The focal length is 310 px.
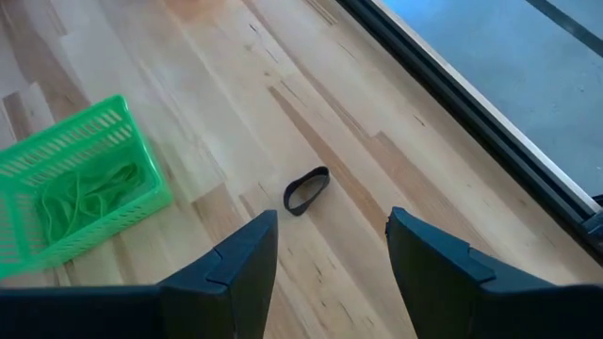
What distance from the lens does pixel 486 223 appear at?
28.4cm

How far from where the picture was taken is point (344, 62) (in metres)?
0.352

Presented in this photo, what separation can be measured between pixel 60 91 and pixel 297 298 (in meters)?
0.364

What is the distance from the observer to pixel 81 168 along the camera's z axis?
317 millimetres

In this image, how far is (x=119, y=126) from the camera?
12.22 inches

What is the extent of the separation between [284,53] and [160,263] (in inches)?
10.36

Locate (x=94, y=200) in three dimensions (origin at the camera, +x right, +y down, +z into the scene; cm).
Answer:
(-21.5, 3.0, 30.6)

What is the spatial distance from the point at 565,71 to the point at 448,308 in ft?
5.591

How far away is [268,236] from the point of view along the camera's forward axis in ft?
0.277

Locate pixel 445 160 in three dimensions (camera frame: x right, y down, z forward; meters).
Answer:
(0.138, -0.009, 0.307)

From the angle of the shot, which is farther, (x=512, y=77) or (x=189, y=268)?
(x=512, y=77)

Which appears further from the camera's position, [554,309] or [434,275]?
[434,275]

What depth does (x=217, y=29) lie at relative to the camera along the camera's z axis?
1.245 ft

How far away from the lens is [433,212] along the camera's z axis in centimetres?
29.0

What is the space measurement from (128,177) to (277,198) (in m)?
0.156

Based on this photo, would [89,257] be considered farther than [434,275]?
Yes

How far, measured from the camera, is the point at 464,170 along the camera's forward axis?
0.302 meters
